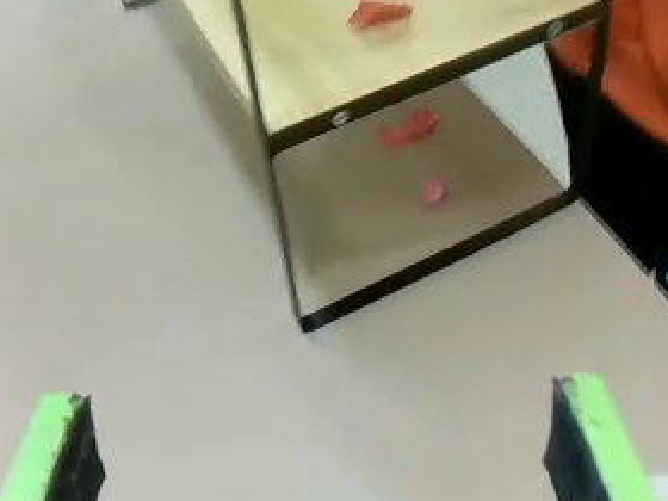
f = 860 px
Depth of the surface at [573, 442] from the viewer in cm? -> 12.9 centimetres
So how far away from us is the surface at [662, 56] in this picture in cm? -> 69.7 centimetres
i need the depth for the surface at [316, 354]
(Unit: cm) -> 50.8 centimetres
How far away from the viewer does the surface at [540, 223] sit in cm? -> 55.1 centimetres
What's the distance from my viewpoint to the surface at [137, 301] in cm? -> 54.4 centimetres
